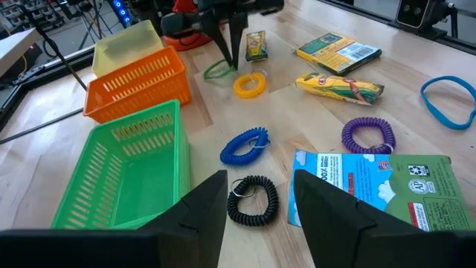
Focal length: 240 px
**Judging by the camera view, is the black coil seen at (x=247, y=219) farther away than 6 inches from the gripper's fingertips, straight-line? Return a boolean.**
false

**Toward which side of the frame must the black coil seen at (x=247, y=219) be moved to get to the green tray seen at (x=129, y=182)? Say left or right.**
left

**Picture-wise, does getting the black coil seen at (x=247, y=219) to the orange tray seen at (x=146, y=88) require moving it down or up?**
up

